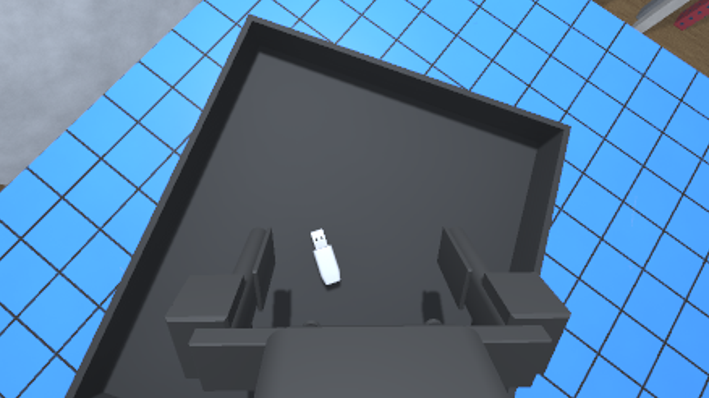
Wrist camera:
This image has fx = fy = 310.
The approach depth from the fingertips to the plug is about 3.9 cm.
The approach depth from the fingertips to the tray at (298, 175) is about 8.3 cm.
The approach depth from the fingertips to the surface at (130, 123) is about 10.4 cm.
In this camera frame, the fingers aim at the plug once they move down.
The horizontal offset in the image from the tool tip to the plug is 1.7 cm left.
Compared with the fingertips, the tray sits off to the side by 3.6 cm left.
The surface at (130, 123) lies to the gripper's left.
